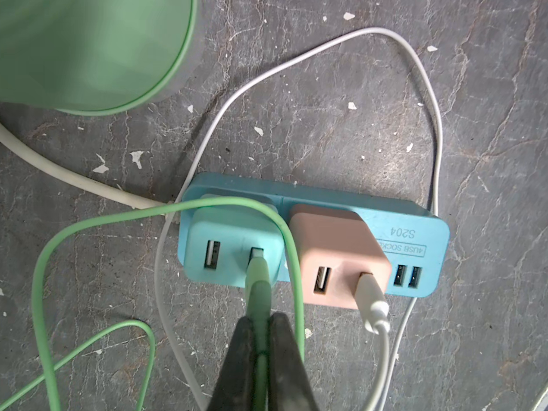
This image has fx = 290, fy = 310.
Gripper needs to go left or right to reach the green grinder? The green grinder? left.
